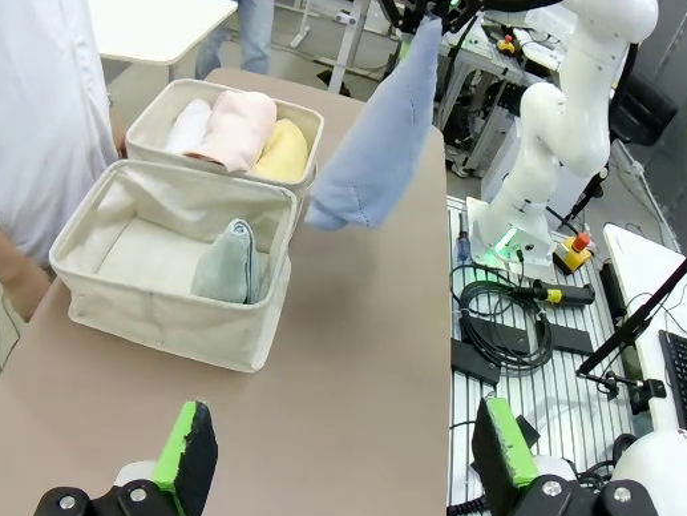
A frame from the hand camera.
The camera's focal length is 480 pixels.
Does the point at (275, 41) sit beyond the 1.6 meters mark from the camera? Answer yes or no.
yes
